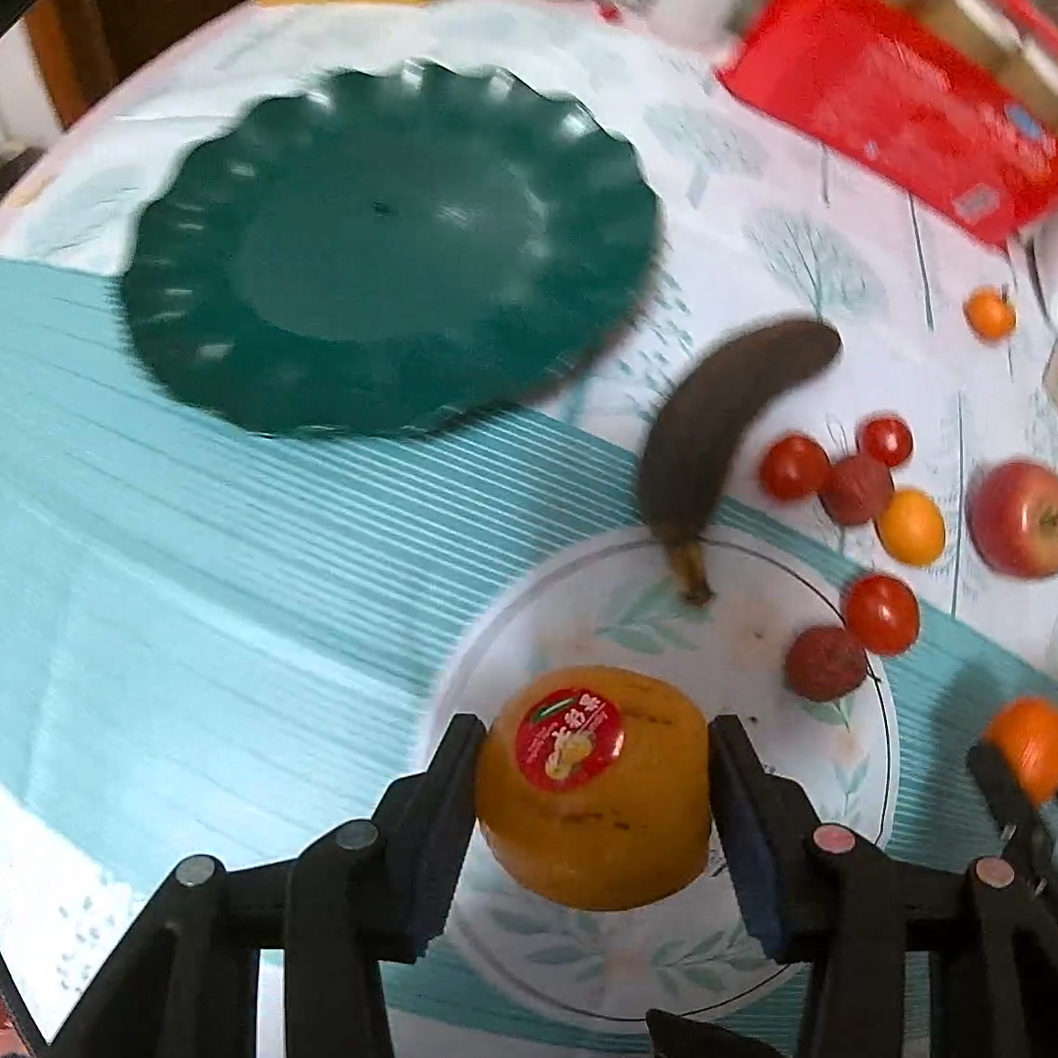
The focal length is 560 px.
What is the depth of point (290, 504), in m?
0.18
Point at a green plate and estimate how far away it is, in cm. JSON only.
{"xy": [389, 254], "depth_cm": 19.5}
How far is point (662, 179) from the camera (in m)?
0.25
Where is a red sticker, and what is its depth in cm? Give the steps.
Pixel: (572, 734)
Endpoints: (521, 768), (615, 705)
Span in pixels = √((615 − 521)² + (768 − 705)²) = 113 px
True span ≈ 2.0 cm
Depth = focal length × true span ÷ span in pixels = 560 × 2.0 ÷ 113 = 9.9 cm
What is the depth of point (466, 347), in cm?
19.1
